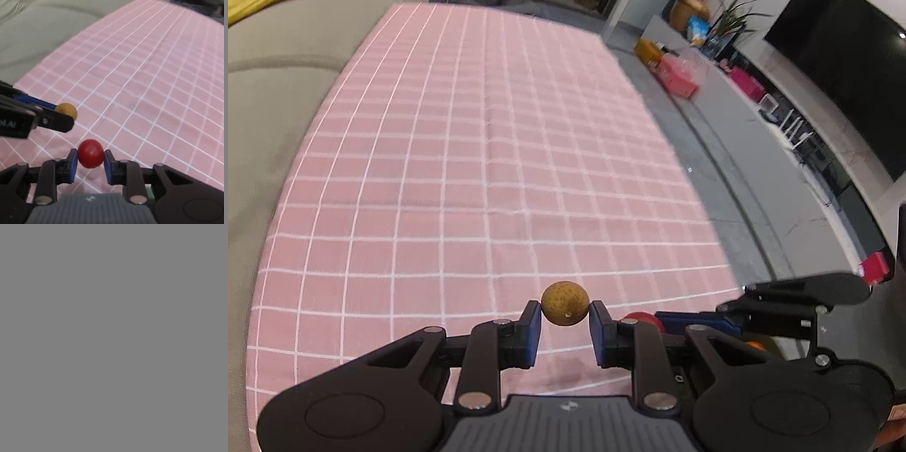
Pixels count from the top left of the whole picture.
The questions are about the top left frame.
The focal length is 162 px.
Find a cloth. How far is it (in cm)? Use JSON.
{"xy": [158, 82], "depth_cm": 34.3}
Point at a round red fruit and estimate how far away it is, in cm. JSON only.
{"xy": [90, 153], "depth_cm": 14.4}
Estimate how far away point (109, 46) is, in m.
0.43
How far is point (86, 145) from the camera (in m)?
0.15
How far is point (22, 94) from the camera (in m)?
0.15
